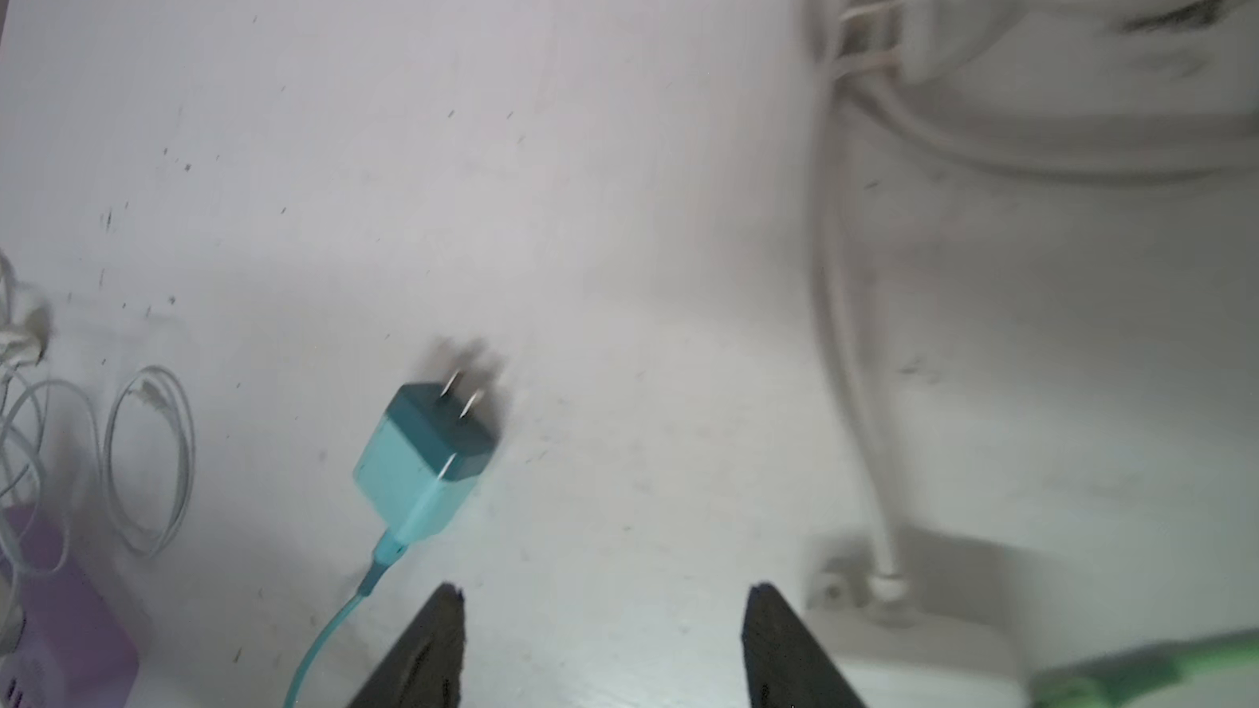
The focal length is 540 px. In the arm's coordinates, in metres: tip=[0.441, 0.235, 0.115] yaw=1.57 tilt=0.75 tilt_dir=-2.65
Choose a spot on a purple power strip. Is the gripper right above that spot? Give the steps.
Purple power strip: pixel (63, 682)
Where the gripper would land: (718, 511)
Offset right in the picture ≈ -0.334 m
Offset up in the picture ≈ -0.093 m
Picture right, in the arm's axes = (cos(yaw), sin(yaw)) = (cos(1.57), sin(1.57)) = (0.001, 1.000)
Picture up, in the arm's axes = (-sin(yaw), cos(yaw)) = (-1.000, 0.001)
Move = offset right * picture right + offset up * picture up = -0.334 * (0.001, 1.000) + (-0.093) * (-1.000, 0.001) = (0.093, -0.334) m
Target = tip + move = (0.441, 0.235) + (0.093, -0.334) = (0.534, -0.099) m
Distance to move = sqrt(0.093^2 + (-0.334)^2) = 0.347 m
Lined up (within 0.02 m)? 0.347 >= 0.02, so no
